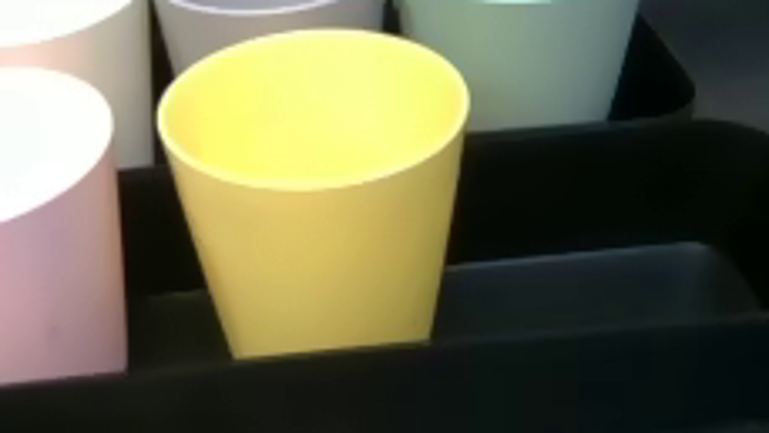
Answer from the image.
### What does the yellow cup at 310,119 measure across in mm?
63 mm.

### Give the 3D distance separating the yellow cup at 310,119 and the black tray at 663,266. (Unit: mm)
123 mm.

